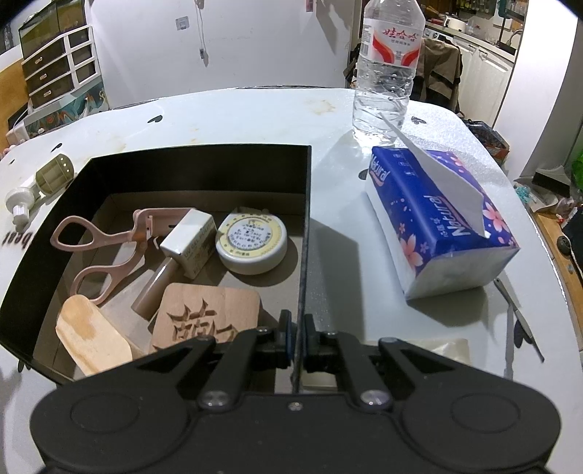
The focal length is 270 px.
the round tape measure @ <251, 243> width (real) (inches) ... 2.0
more remote of the wooden stick @ <91, 335> and the black open box @ <204, 171> ... black open box
estimated depth of the pink eyelash curler @ <141, 233> (inches) ... 7.1
closest between the white table @ <237, 120> and the blue tissue pack @ <441, 222> ... blue tissue pack
